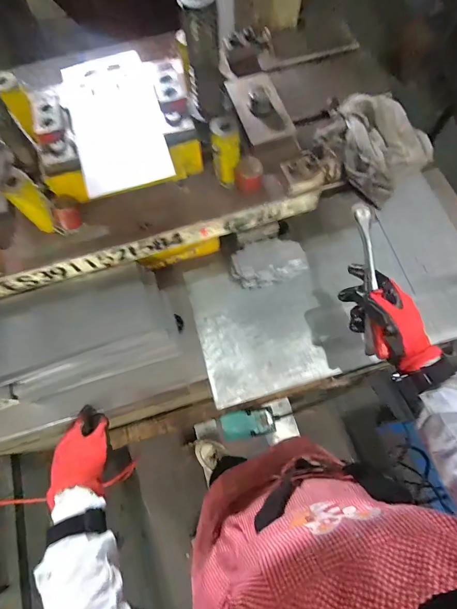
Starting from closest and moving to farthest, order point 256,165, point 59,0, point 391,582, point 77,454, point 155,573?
point 391,582 → point 77,454 → point 256,165 → point 155,573 → point 59,0

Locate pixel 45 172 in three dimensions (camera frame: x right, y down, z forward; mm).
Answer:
(-269, -194, 487)

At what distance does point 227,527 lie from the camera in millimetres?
440

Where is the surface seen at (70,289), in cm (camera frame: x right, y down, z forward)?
(-27.7, -2.7, 57.8)

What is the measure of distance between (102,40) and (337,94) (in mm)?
1802

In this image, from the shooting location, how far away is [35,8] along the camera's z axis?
167.8cm

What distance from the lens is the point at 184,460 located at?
4.340ft

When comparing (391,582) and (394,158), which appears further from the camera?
(394,158)

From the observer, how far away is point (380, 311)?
425 millimetres

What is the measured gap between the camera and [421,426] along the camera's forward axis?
16.21 inches

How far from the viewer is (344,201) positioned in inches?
26.63

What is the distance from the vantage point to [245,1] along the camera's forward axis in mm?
777

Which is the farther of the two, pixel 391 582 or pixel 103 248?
pixel 103 248

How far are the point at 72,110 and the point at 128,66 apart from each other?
4.73 inches

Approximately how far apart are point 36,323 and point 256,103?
522mm

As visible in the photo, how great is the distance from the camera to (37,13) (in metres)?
1.691

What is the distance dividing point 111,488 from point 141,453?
10.54 inches

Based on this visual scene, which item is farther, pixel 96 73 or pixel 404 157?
pixel 404 157

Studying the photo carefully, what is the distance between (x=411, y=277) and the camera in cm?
62.7

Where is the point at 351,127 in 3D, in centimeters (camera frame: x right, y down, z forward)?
(25.5, -36.8, 68.8)

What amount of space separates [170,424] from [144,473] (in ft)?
0.713

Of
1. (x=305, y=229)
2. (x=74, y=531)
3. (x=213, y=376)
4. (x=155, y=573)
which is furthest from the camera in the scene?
(x=155, y=573)

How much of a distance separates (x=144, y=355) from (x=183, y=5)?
0.549 metres
